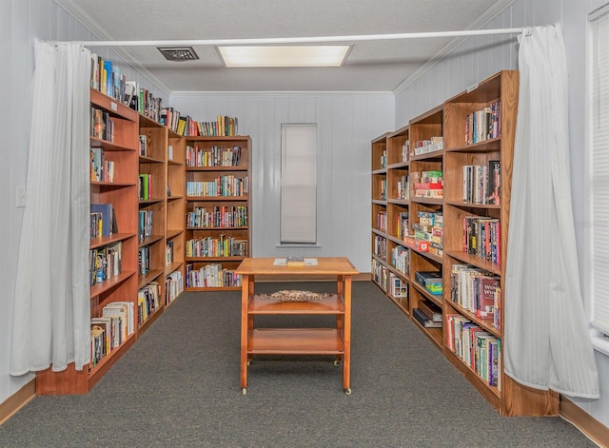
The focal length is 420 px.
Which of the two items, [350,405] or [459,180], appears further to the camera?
[459,180]

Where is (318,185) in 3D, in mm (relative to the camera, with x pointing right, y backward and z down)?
(200, -6129, -565)

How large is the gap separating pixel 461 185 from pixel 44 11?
3187 mm

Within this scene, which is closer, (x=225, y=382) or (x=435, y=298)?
(x=225, y=382)

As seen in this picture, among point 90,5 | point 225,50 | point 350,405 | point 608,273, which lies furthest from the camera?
point 225,50

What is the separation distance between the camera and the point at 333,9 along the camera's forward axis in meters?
3.32

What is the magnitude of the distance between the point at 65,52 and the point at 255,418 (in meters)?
2.40

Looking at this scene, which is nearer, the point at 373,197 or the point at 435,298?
the point at 435,298

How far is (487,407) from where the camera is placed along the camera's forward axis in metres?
2.52

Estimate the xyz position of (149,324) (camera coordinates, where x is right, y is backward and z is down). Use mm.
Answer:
(-1491, -4078, 972)

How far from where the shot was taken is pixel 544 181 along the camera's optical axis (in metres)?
2.16

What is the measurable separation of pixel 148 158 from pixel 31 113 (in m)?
1.64

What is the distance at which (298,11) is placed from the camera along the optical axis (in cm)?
336

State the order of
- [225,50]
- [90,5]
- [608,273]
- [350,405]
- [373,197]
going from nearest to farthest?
[608,273], [350,405], [90,5], [225,50], [373,197]

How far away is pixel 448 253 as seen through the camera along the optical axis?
3258mm

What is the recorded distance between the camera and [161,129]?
4570 mm

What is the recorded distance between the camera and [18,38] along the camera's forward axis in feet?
8.07

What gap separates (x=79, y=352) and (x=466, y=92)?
3.01m

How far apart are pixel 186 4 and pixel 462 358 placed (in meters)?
3.33

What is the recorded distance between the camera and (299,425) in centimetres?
232

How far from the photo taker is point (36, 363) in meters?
2.42

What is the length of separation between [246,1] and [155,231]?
8.54 ft

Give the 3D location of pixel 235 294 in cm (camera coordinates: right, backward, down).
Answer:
(-87, -536, 89)
